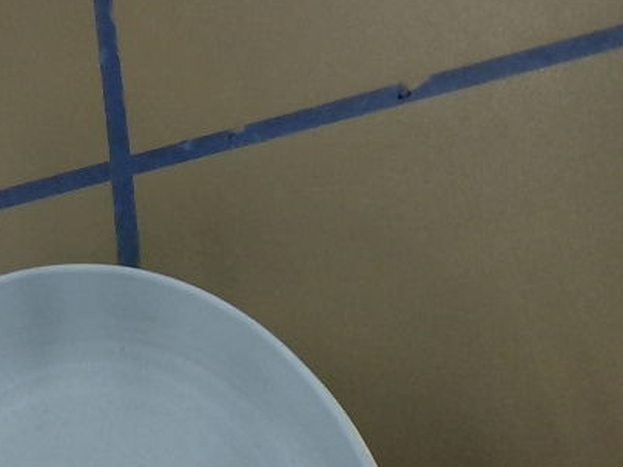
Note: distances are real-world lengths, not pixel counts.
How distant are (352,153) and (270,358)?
96mm

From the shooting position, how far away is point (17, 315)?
0.257 metres

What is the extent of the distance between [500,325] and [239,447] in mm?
103

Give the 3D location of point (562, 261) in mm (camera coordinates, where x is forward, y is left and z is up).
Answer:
(267, -91, -10)

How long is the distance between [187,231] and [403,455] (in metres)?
0.121

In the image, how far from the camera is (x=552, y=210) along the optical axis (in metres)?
0.273

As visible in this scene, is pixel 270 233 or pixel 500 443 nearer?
pixel 500 443

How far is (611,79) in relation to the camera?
0.939 feet

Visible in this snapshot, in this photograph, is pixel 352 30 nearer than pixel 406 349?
No

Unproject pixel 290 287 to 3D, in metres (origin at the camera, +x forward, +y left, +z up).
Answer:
(0.278, 0.008, -0.021)

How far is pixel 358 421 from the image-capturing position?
25.7 cm

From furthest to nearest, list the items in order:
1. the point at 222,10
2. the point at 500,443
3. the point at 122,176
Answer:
1. the point at 222,10
2. the point at 122,176
3. the point at 500,443

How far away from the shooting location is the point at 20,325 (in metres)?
0.259

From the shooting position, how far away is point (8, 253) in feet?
0.994

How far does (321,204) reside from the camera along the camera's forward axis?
28.8cm

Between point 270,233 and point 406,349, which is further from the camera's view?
point 270,233

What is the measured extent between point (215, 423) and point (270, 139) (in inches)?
4.68

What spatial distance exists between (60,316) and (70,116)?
0.108 meters

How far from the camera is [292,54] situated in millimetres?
313

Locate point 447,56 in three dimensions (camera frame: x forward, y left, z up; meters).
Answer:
(0.301, -0.057, 0.074)

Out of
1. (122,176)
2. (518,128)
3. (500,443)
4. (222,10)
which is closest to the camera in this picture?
(500,443)

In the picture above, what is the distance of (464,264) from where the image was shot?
0.272m

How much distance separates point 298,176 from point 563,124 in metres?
0.105
